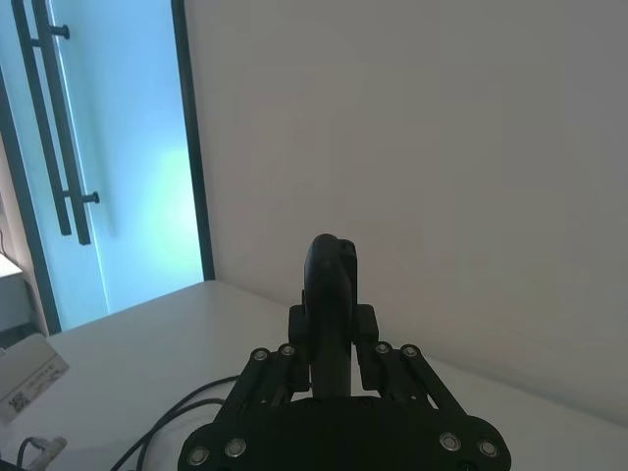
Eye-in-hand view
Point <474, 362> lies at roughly 494 millimetres from the camera.
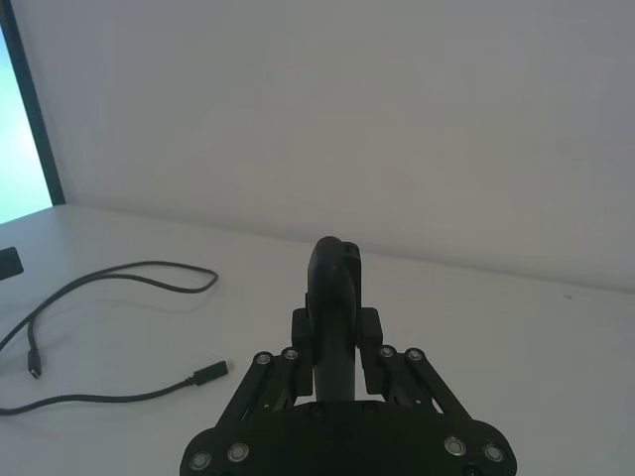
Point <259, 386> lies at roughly 136 millimetres from the camera.
